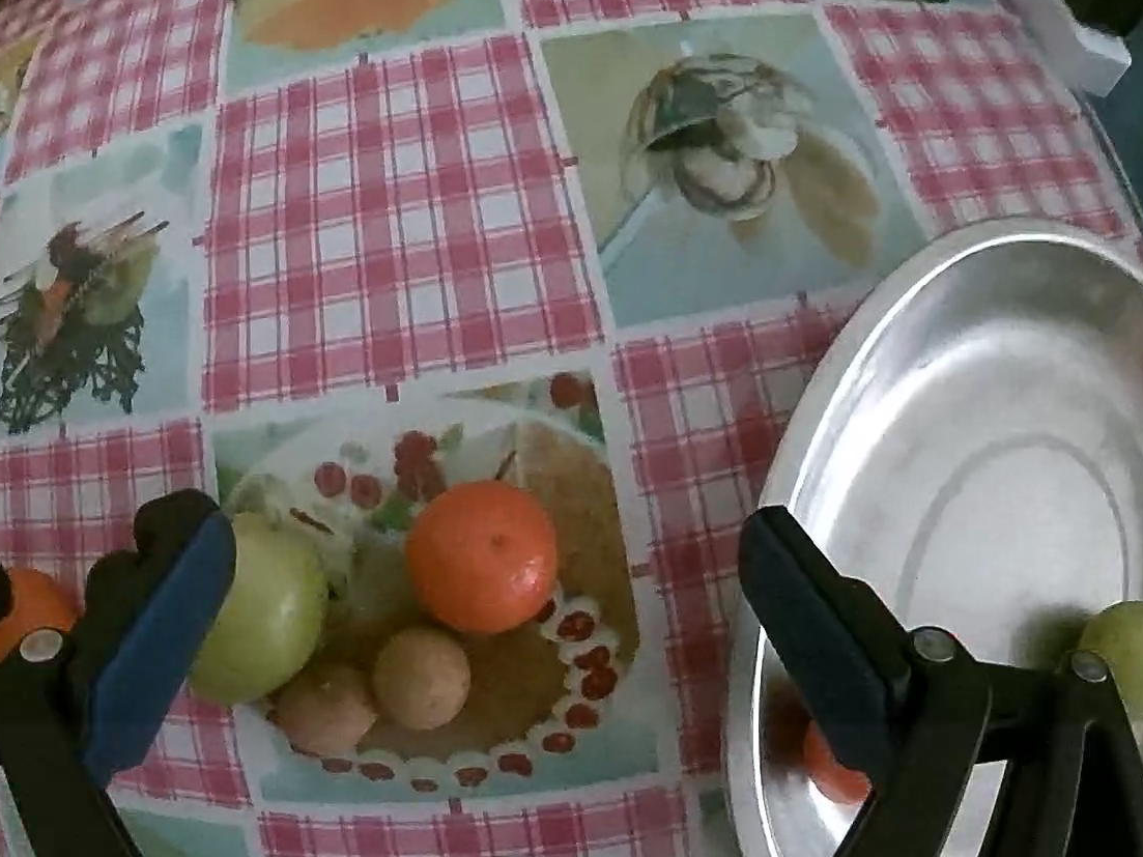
[request] For a person standing where the camera is and facing the same way, which hand, right or left, is nearer to the green fruit located at (x=268, y=625)?
(A) right
(B) left
[reply] B
[request] Going straight to the tangerine located at (x=482, y=560) from the green fruit located at (x=268, y=625), does the wrist move toward the image's left or right side?
(A) right
(B) left
[reply] A
[request] Pushing the steel plate located at (x=1017, y=447) leftward: does that bring it nearer the image centre?
(A) no
(B) yes
[reply] B
[request] Should the camera pan right to bring the steel plate located at (x=1017, y=447) to the centre of the shot?
(A) yes
(B) no
[reply] A
